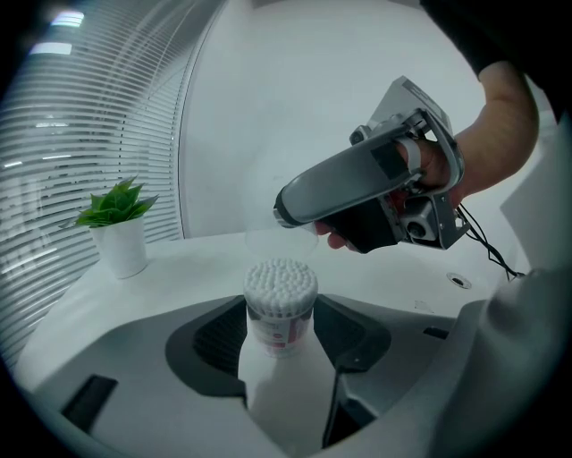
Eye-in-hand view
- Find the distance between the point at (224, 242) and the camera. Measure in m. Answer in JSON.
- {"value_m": 0.371}
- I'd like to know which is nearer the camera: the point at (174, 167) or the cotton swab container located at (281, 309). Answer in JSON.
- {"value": "cotton swab container located at (281, 309)"}
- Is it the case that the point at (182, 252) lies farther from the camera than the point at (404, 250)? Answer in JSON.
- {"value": false}
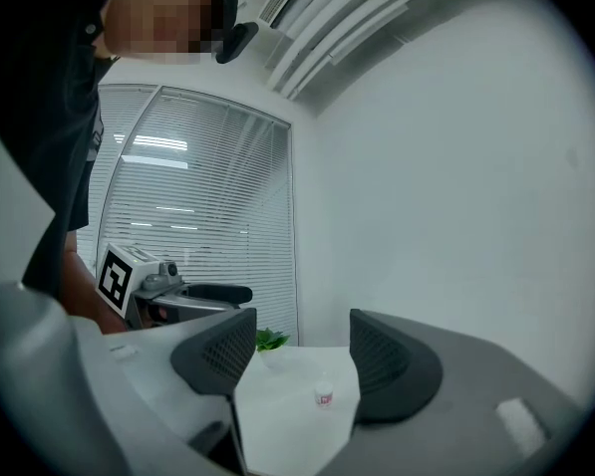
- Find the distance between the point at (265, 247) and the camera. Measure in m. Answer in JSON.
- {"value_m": 0.893}
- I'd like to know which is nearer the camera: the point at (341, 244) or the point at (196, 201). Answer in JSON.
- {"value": "point at (196, 201)"}
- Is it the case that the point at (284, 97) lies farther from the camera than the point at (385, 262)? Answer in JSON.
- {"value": true}
